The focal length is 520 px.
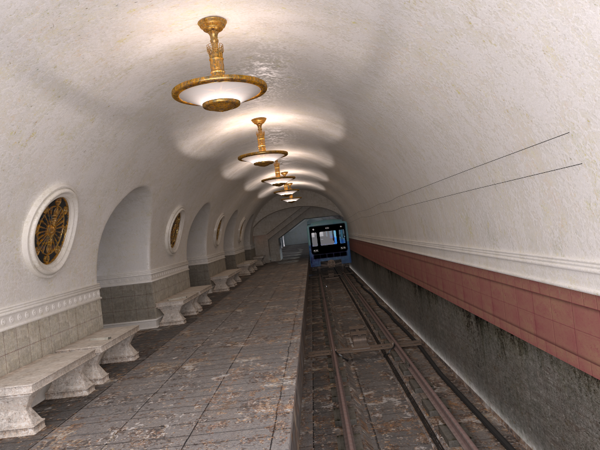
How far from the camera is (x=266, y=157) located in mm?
10083

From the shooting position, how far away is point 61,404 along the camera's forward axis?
6.10 metres

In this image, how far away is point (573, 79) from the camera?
3.32 meters

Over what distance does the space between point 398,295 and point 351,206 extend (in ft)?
25.8

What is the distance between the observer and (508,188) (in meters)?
5.14

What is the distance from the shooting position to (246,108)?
30.8 feet

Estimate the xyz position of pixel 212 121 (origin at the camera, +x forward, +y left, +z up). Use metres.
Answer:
(9.54, 1.61, 1.90)

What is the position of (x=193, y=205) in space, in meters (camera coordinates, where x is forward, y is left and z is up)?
(13.93, 2.87, 0.53)

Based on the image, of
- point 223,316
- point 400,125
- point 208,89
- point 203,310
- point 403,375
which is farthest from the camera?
point 203,310

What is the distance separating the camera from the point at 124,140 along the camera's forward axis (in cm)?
760

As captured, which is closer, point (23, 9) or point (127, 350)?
point (23, 9)

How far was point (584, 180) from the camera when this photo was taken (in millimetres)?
3737

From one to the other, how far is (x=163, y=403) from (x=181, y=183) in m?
6.87

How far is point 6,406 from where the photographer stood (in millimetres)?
5169

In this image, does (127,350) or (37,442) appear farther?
(127,350)

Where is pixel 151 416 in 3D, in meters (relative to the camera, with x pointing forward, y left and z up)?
(5.28, 1.51, -1.94)

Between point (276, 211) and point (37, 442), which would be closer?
point (37, 442)

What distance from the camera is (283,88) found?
8203mm

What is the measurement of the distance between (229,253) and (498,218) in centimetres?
1823

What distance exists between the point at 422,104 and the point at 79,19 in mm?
3652

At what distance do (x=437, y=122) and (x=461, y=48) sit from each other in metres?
1.80

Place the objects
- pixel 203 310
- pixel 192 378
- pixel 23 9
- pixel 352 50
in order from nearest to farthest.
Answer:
pixel 23 9, pixel 352 50, pixel 192 378, pixel 203 310

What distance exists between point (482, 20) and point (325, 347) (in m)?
9.24
